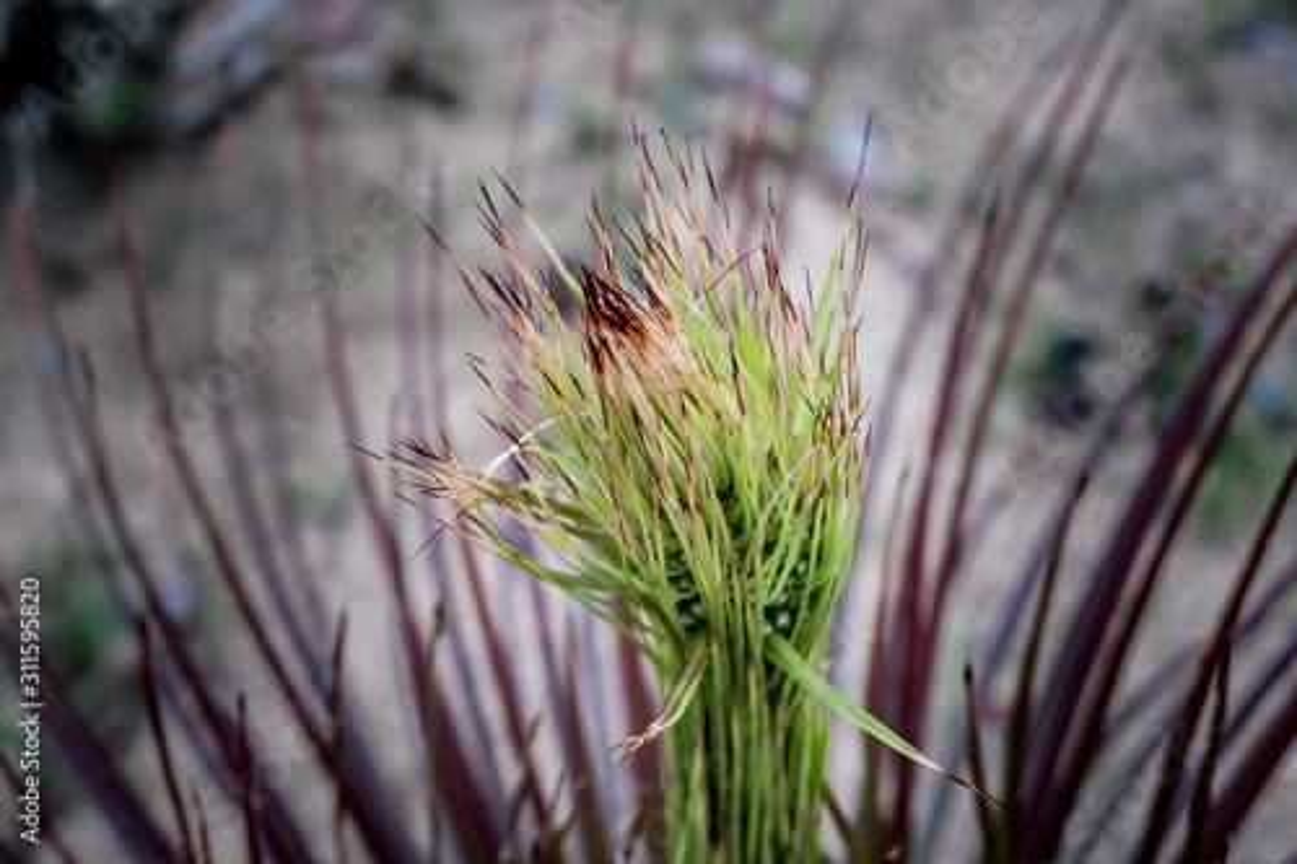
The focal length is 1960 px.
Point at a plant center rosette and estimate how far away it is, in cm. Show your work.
Pixel: (688, 491)
Edge pixels: (642, 149), (771, 854)
Size in the image = sqrt((771 - 642)^2 + (854 - 149)^2) = 717 px
True size ≈ 26.0 cm
Distance = focal length * true size / size in the image = 1960 * 26.0 / 717 = 71.1 cm
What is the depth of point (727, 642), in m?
0.716
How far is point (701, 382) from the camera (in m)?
0.680
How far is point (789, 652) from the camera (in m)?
0.712
